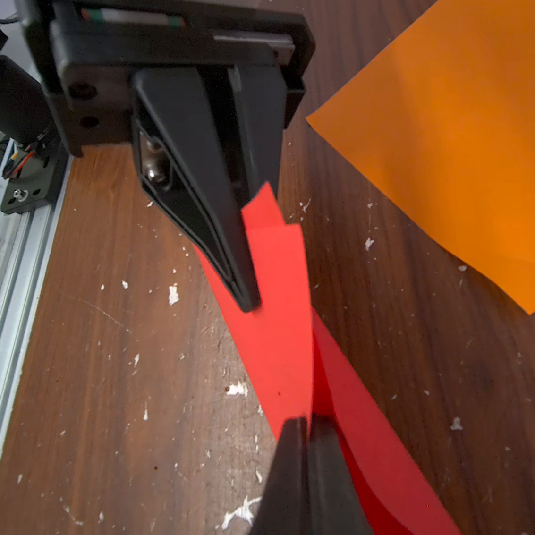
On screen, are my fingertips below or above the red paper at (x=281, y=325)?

below

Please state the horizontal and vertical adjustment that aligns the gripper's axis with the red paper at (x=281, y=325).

left: 4 mm and up: 22 mm

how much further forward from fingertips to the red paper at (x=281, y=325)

around 21 mm

